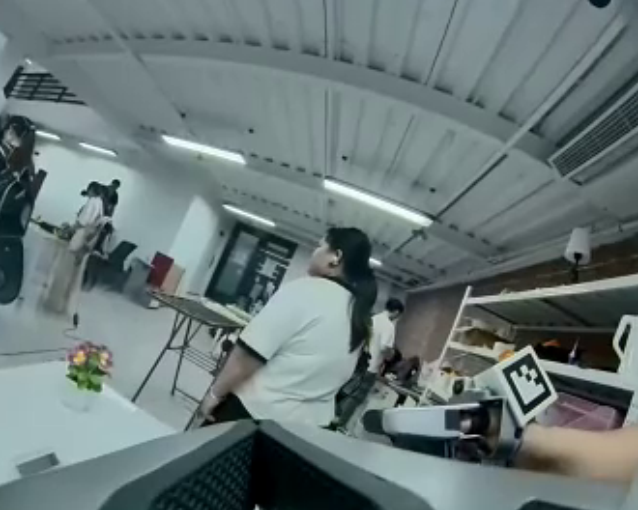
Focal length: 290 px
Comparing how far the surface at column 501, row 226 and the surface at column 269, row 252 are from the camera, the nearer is the surface at column 501, row 226.
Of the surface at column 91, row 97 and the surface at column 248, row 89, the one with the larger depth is the surface at column 91, row 97.
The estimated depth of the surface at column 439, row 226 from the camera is 12.9 feet.
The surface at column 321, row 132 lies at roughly 10.0 feet from the camera.
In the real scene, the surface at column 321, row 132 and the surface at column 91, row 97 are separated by 10.9 feet, point to point.
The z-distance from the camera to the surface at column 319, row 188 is 13.0 feet.
